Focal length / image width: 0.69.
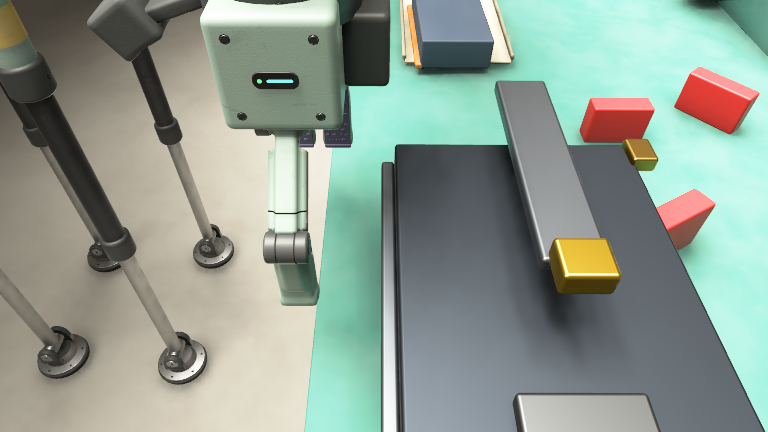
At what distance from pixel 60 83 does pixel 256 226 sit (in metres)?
1.017

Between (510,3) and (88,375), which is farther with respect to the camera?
(88,375)

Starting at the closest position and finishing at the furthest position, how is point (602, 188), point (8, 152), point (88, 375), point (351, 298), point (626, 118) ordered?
point (602, 188), point (351, 298), point (626, 118), point (88, 375), point (8, 152)

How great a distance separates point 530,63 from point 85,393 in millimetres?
1051

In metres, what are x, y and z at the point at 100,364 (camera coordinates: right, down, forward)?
(-0.594, 0.311, 1.121)

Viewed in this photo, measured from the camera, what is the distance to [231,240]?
4.455 ft

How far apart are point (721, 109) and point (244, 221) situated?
1.149 m

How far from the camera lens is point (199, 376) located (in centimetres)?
110.5

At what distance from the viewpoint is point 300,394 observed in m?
1.080

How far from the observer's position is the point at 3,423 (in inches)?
40.75

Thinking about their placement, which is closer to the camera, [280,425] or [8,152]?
[280,425]

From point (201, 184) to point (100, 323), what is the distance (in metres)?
0.465

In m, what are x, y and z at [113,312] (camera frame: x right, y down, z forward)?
(-0.610, 0.218, 1.209)

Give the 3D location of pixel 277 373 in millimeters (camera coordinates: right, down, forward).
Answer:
(-221, 327, 1111)

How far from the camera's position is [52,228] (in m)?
1.381

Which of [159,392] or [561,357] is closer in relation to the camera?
[561,357]

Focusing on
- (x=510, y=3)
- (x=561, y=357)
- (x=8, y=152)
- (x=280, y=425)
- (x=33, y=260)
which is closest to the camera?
(x=561, y=357)

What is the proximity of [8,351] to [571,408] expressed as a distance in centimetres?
129.7

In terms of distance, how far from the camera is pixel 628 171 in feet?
1.005

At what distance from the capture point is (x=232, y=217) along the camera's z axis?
1.412 meters

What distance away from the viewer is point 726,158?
453 millimetres

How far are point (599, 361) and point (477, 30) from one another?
0.389m

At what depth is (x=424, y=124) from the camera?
48.2 cm
